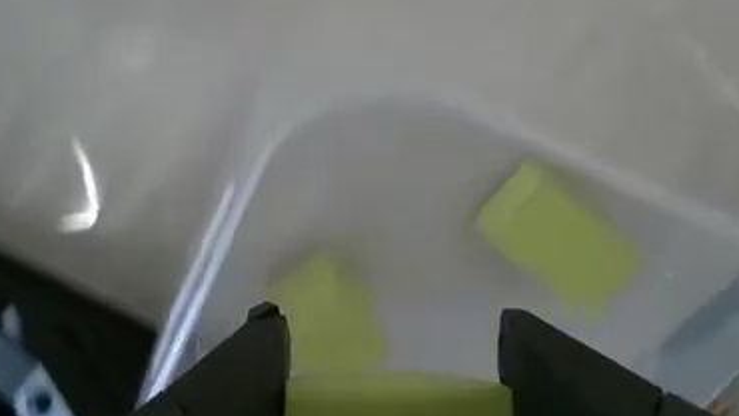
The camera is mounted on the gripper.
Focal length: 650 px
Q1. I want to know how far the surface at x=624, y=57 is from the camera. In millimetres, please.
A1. Approximately 239 millimetres.

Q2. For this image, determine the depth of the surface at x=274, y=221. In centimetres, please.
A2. Approximately 24.4 centimetres.

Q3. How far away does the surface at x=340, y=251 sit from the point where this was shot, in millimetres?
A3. Approximately 257 millimetres.

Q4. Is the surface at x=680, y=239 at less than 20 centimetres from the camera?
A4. No.

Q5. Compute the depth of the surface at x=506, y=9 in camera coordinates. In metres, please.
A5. Approximately 0.221 metres.

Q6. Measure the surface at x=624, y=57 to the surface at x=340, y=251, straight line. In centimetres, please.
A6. Approximately 12.7 centimetres.

